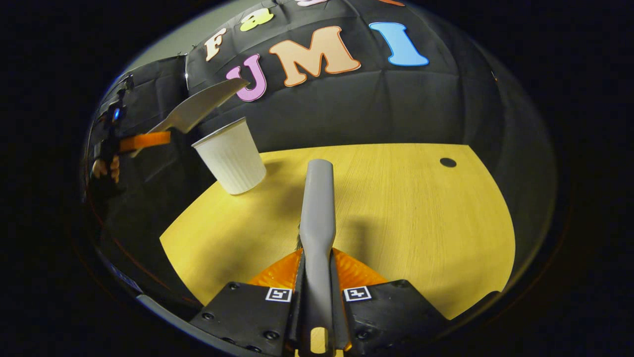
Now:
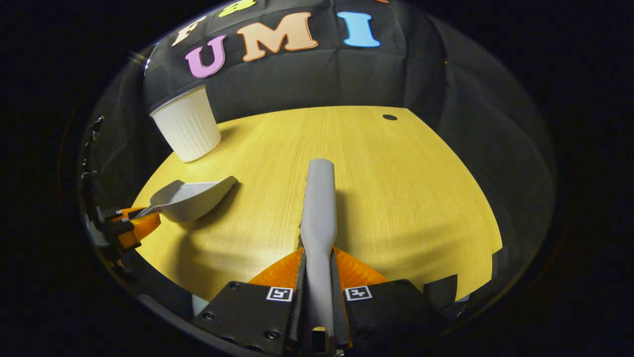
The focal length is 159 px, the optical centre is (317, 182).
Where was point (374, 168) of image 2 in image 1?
[411, 248]
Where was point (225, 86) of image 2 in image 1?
[272, 113]
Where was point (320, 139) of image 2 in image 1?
[362, 196]
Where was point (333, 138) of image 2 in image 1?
[377, 196]
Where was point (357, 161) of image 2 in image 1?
[395, 236]
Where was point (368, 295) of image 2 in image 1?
on the gripper
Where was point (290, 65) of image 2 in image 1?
[336, 91]
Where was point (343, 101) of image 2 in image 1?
[399, 134]
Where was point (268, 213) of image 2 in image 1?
hidden
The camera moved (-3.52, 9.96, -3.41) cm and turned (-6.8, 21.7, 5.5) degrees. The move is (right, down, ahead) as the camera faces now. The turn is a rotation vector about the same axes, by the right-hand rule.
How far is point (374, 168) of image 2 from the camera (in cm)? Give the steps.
Match in image 1: (411, 248)
Lens distortion: too large to triangulate
Depth ≈ 26.5 cm
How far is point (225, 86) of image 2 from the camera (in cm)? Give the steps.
Match in image 1: (272, 113)
Lens distortion: too large to triangulate
Depth ≈ 46.9 cm
